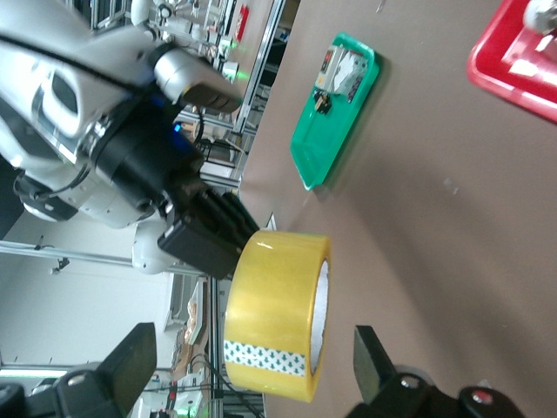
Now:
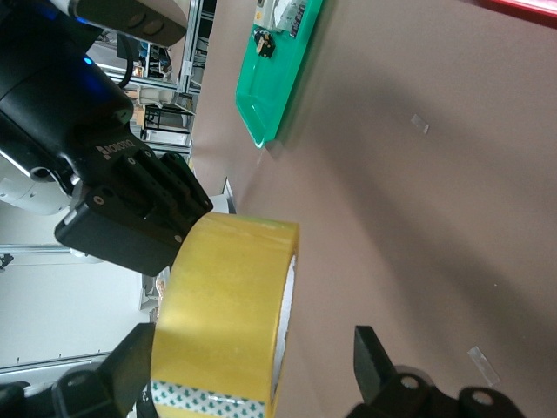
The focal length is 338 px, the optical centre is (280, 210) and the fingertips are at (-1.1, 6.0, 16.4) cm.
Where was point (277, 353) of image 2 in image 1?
[314, 335]
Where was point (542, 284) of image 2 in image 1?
[546, 328]
